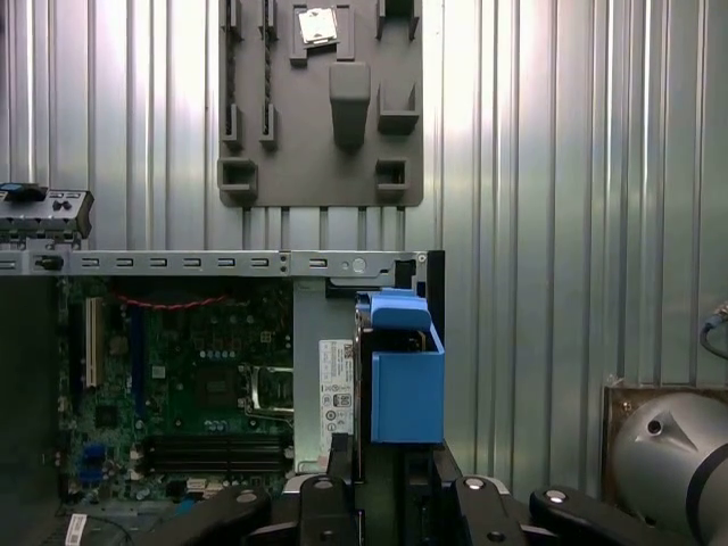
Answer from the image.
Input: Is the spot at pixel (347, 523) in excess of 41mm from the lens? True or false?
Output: true
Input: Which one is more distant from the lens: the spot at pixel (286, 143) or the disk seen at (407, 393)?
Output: the spot at pixel (286, 143)
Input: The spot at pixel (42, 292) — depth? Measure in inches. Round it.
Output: 17in
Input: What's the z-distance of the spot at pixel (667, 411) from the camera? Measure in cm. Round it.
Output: 45cm
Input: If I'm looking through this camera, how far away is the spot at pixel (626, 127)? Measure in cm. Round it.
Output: 48cm
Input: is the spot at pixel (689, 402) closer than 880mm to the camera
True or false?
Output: true
